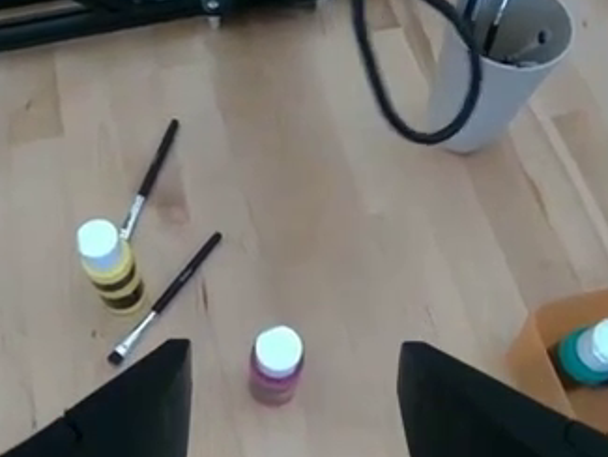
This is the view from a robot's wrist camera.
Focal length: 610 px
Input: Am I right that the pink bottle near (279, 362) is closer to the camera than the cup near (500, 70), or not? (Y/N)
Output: Y
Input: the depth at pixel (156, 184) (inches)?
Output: Maybe 19.9 in.
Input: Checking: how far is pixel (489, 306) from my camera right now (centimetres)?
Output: Somewhere near 48.1 cm.
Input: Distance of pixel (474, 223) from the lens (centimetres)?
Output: Around 51.3 cm.
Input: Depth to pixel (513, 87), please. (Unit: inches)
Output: 17.6 in.
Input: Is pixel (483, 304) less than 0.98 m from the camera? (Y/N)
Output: Y
